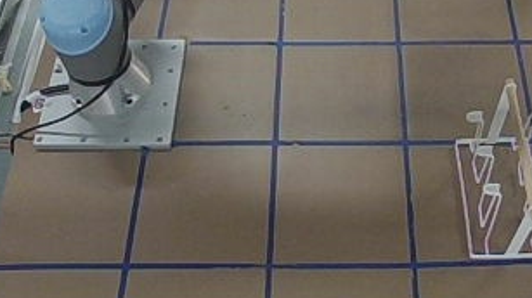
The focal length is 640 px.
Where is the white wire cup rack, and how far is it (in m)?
(508, 207), 1.106 m
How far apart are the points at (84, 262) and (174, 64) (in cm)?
42.4
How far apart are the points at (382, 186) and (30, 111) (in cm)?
68.2
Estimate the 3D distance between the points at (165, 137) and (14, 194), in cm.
27.9
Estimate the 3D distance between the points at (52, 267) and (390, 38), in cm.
76.6
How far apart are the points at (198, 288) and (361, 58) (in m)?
0.556
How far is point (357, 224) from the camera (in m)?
1.101
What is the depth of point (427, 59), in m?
1.275
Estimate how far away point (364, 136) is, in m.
1.187
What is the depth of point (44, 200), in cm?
112.4
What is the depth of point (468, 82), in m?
1.251
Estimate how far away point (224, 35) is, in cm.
131.1
